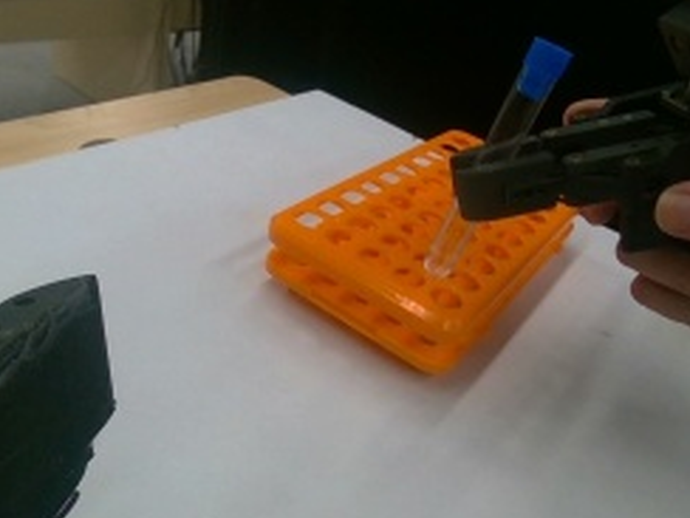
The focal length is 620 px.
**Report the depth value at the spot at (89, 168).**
435 mm

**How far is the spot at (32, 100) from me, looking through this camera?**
1961 mm

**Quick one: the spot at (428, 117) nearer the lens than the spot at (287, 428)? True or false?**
False

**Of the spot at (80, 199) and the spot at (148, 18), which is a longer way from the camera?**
The spot at (148, 18)

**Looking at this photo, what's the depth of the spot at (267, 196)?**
458 mm

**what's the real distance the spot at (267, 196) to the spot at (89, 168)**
126 mm

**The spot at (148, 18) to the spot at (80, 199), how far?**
1547 mm

